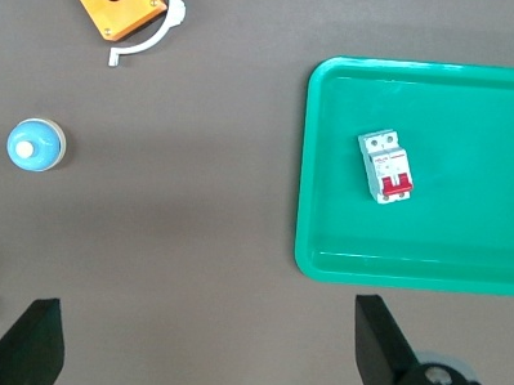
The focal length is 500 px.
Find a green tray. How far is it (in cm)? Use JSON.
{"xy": [500, 142], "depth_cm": 57.9}
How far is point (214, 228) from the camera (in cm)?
60.6
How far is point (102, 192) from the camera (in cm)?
60.5
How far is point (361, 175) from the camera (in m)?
0.590
